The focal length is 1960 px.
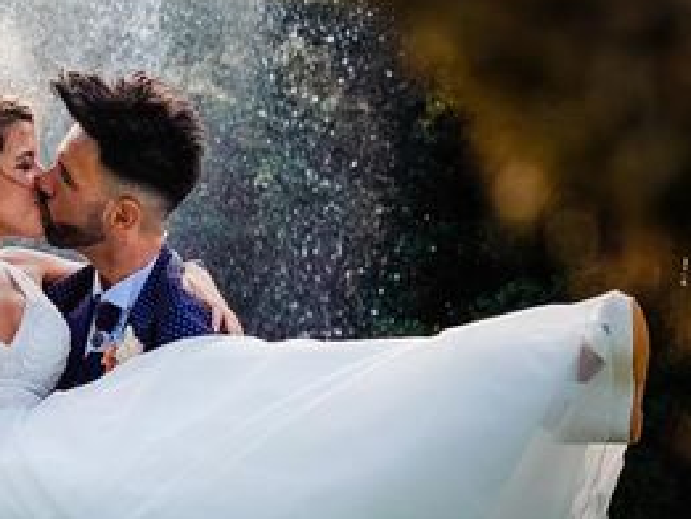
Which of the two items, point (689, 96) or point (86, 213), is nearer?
point (689, 96)

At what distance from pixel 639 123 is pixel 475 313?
8.77 meters

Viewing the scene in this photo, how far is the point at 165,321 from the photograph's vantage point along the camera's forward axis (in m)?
3.50

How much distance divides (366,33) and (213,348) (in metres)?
7.58

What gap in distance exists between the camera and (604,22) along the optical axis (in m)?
0.82

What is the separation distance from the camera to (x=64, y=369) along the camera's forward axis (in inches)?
143

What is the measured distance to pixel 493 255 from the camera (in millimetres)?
9570

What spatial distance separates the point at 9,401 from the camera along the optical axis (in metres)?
3.46

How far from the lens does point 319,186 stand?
10.7 metres

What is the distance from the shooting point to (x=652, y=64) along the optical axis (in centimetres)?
78

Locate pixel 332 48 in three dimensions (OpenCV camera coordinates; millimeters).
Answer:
(-72, -1176, 11005)

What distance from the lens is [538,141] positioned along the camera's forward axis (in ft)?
3.28

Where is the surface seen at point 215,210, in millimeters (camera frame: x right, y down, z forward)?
(-701, -267, 10782)

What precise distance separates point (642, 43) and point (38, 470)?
244 cm

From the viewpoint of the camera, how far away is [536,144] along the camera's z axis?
3.32ft

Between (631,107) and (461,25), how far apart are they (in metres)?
0.26

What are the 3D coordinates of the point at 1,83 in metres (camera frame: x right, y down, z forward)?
(-1.96, -1.01, 11.48)

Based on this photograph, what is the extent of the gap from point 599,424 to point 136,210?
911 mm
